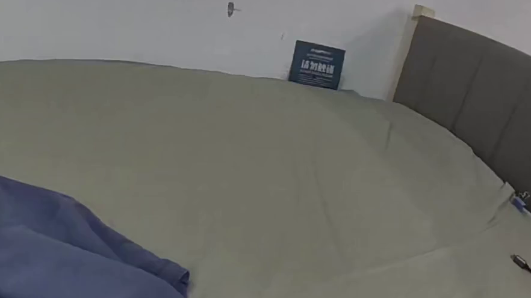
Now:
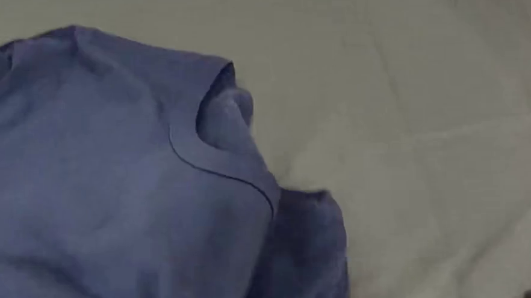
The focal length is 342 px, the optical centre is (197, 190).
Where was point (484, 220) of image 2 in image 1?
out of view
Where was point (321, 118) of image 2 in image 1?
[281, 263]
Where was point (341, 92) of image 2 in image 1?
[294, 242]
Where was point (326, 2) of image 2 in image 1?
[281, 158]
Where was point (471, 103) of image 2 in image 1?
[391, 247]
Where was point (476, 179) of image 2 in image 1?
out of view
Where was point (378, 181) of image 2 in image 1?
out of view
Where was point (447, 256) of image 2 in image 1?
out of view
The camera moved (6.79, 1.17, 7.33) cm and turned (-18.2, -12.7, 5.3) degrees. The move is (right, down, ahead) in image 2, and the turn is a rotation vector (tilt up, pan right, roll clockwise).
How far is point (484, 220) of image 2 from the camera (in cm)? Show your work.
Match in image 1: out of view, so can't triangulate
Depth by eye ≈ 17.9 cm
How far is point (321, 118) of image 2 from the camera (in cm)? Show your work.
Match in image 1: (281, 263)
Lens distortion: too large to triangulate
Depth by eye ≈ 24.4 cm
